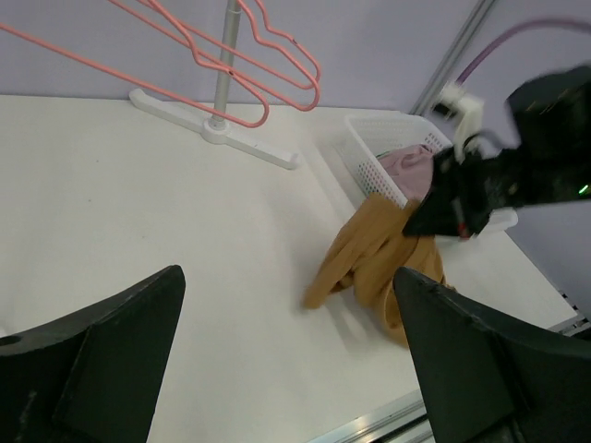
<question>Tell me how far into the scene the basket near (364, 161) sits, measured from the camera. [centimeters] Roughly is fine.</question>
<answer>Depth: 73 centimeters.</answer>
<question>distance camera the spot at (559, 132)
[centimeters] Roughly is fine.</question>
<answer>30 centimeters or so.</answer>
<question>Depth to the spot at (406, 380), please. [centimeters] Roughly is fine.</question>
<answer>The camera is 53 centimeters from the spot at (406, 380).</answer>
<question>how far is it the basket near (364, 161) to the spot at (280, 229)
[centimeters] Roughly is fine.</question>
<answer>It comes to 23 centimeters.</answer>
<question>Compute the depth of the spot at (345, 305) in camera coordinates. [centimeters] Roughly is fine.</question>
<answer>The camera is 58 centimeters from the spot at (345, 305).</answer>
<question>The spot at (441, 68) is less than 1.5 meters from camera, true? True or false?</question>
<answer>true</answer>
